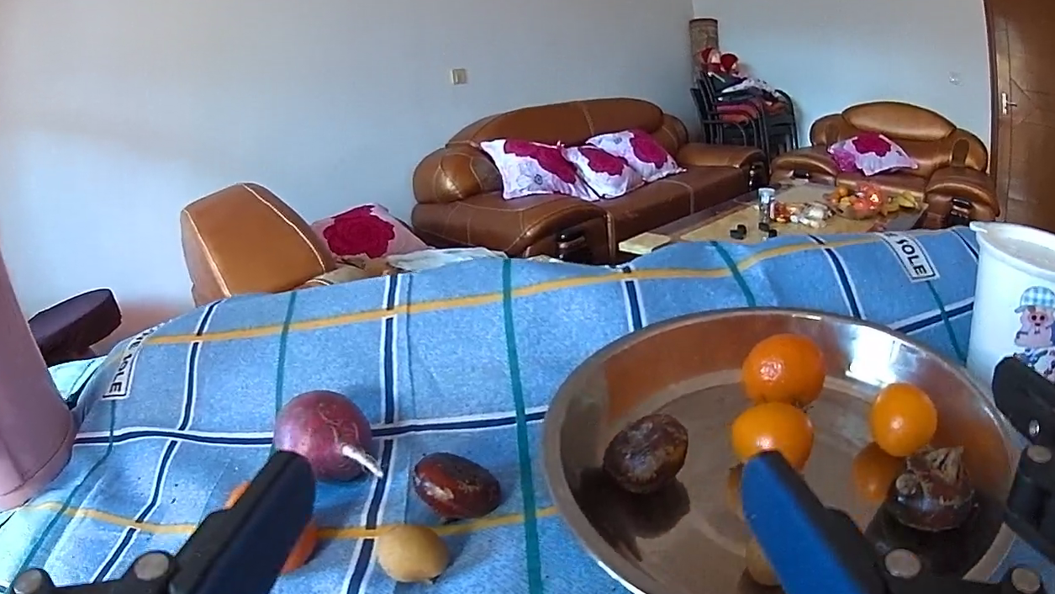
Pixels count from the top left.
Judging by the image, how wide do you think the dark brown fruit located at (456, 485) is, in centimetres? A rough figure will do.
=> 4
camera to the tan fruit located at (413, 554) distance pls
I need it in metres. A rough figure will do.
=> 0.19
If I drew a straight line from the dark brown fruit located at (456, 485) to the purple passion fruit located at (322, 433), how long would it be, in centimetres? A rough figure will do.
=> 8
